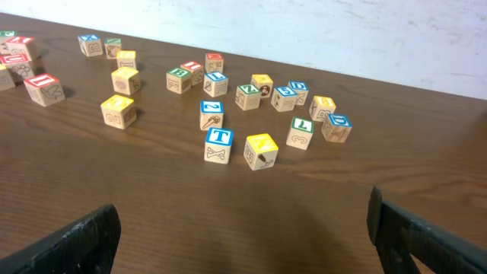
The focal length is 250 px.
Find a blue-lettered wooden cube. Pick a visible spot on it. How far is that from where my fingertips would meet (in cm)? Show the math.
Where the fingertips would meet: at (240, 226), depth ≈ 9.5 cm
Blue-lettered wooden cube: at (211, 106), depth ≈ 33.3 cm
Forward = object depth - fingertip depth = 33.3 - 9.5 = 23.8 cm
Right of the fingertips ≈ -3.9 cm
Down from the fingertips ≈ -7.4 cm
Total distance = √(forward² + right² + down²) = √(23.8² + (-3.9)² + (-7.4)²) = 25.2 cm
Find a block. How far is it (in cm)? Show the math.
Pixel: (261, 148)
Edges: (258, 135), (264, 168)
Apparent size = √((264 - 258)² + (168 - 135)²) = 34 px
True size ≈ 4.0 cm
Distance from the camera = focal length · true size / apparent size = 250 · 4.0 / 34 = 29.4 cm
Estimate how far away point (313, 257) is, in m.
0.22
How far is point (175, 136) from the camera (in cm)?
32.6
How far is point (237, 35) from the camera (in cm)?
54.9
